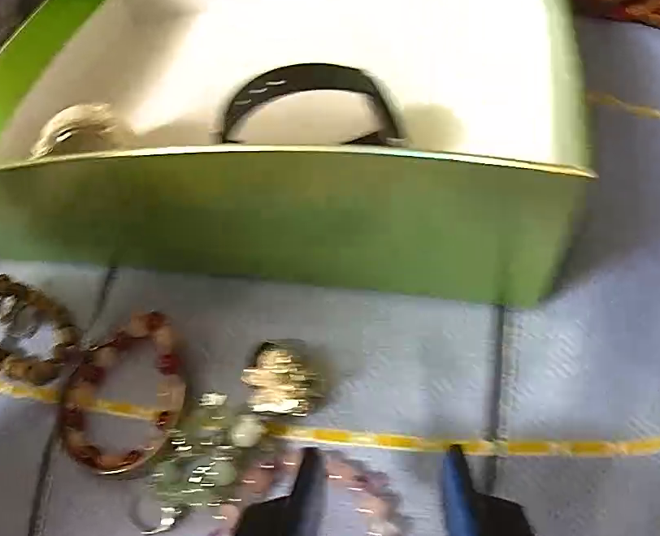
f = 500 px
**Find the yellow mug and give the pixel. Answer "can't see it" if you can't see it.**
can't see it

**Find the green charm. Give the pixel, then the depth in millimeters. Answer "can't see it" if you can't see it.**
197,464, 147 mm

